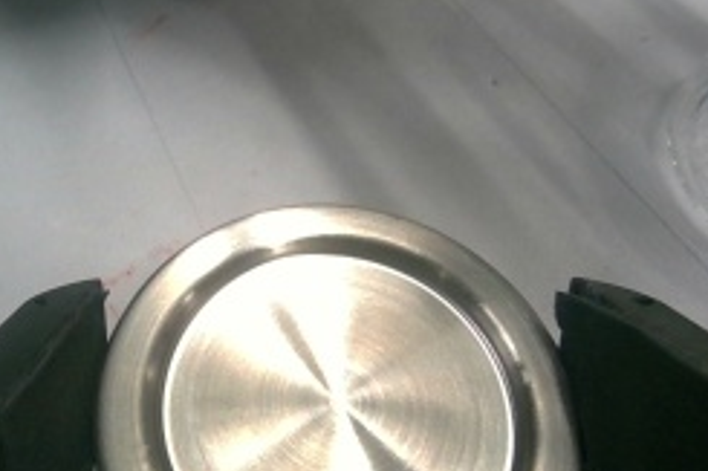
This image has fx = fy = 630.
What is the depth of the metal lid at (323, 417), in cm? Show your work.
Physical size ≈ 5.9 cm
Edges: (102, 417), (564, 417)
Size in pixels = 564 - 102 = 462 px
Distance from the camera = focal length * physical size / size in pixels = 630 * 5.9 / 462 = 8.0 cm
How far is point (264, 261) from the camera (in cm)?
9.0
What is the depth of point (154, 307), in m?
0.086
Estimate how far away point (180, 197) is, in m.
0.137
